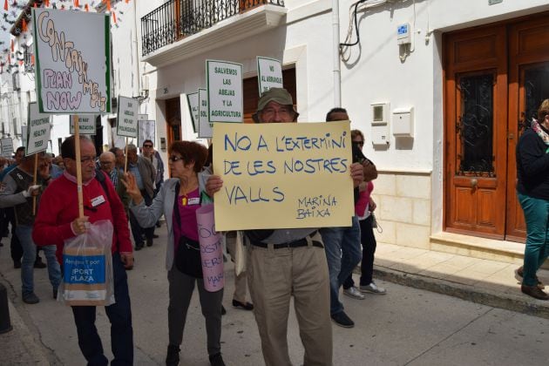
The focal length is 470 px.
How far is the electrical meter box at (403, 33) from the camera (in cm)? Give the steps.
Edge pixels: (403, 23), (403, 44)
Real span: about 29.0 cm
Apparent span = 44 - 23 = 21 px
Distance = focal length * real span / apparent span = 470 * 29.0 / 21 = 649.0 cm
